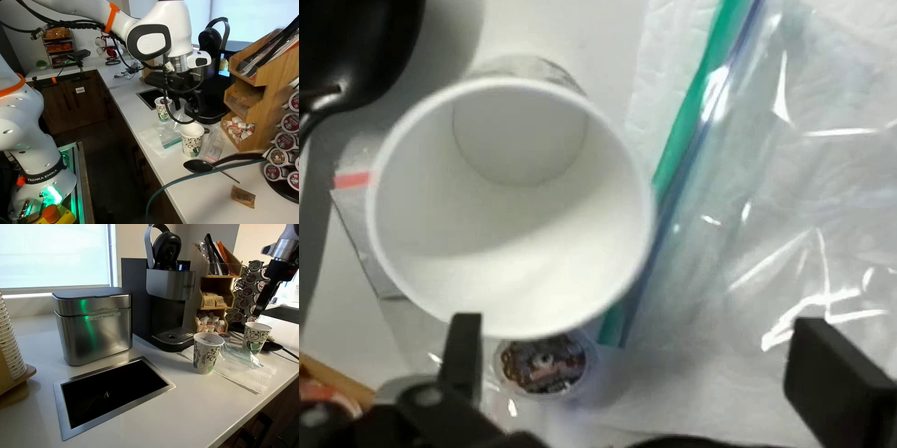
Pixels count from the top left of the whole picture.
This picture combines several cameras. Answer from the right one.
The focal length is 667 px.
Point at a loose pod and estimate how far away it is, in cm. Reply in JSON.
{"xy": [545, 365], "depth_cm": 31.5}
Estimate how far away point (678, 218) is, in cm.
32.0
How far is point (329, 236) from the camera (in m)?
0.335
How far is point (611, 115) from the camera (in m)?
0.300
